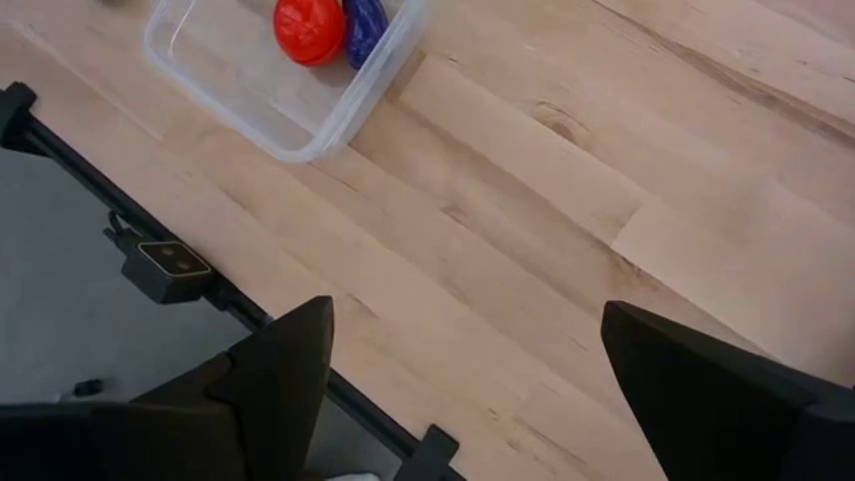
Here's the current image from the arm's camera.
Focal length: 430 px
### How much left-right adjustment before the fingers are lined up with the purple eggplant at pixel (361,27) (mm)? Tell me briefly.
Around 56 millimeters to the left.

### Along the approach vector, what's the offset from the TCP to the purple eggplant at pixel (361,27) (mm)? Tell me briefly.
The purple eggplant at pixel (361,27): 244 millimeters.

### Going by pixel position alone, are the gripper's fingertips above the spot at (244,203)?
No.

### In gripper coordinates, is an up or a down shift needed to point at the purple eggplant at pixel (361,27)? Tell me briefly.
Go up.

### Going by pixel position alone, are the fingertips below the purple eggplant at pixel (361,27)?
Yes.

